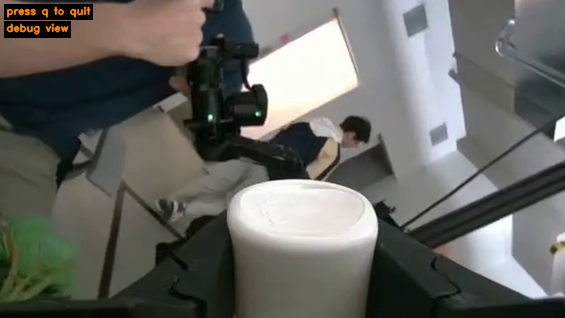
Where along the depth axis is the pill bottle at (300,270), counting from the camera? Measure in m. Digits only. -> 0.08
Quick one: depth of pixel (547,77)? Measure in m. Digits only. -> 2.09
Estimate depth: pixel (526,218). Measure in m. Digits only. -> 3.73
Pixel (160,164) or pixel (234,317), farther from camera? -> pixel (160,164)
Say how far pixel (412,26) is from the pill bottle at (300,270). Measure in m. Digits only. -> 4.14
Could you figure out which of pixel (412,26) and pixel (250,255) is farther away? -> pixel (412,26)
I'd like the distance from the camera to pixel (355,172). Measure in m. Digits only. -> 5.04
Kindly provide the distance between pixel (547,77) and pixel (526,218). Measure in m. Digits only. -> 2.20
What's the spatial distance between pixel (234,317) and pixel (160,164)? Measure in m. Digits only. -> 3.28
